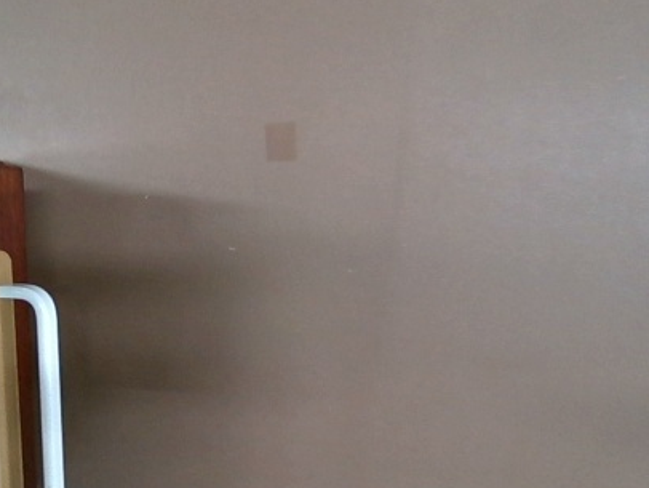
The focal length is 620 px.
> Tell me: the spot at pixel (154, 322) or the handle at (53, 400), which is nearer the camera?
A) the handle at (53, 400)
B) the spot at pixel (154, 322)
A
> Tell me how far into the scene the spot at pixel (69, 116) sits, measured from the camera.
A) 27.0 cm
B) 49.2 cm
B
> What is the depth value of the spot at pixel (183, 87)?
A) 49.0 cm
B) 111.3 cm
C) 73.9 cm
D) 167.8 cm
A
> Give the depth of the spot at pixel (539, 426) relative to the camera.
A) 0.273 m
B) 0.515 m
B
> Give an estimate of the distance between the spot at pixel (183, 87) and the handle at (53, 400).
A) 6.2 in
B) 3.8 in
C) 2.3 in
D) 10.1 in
D
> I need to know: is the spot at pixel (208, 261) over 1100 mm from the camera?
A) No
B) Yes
A
